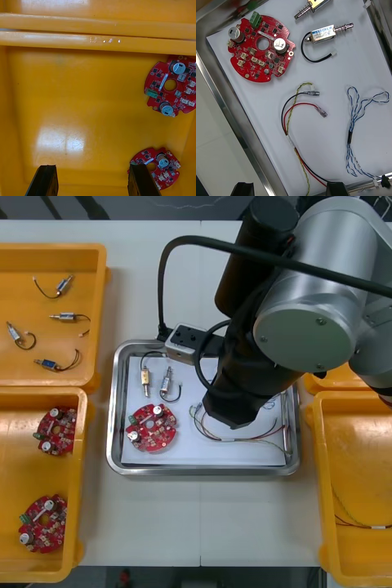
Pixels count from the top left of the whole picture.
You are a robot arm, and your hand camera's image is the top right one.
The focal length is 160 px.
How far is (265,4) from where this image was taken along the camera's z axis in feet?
0.734

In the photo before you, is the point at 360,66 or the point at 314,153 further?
the point at 314,153

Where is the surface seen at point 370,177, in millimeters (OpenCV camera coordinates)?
(118, 122, 240)

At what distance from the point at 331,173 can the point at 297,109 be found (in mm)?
117

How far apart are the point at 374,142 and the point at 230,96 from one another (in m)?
0.223

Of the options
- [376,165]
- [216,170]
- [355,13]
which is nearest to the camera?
[355,13]

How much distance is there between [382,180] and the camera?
234 millimetres

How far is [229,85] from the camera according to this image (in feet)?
0.803

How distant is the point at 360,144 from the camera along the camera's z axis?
0.235 meters

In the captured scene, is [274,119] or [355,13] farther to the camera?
[274,119]

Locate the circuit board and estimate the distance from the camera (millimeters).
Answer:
(261,47), 230 millimeters

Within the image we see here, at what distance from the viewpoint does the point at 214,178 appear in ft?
0.955

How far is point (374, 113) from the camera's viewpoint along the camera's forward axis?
226 millimetres

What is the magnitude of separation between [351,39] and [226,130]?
9.34 inches

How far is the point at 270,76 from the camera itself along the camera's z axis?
0.226m

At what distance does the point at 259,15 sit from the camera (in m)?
0.220

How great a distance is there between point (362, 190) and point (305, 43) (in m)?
0.232

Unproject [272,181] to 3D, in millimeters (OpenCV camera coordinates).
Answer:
(-34, 132, 244)
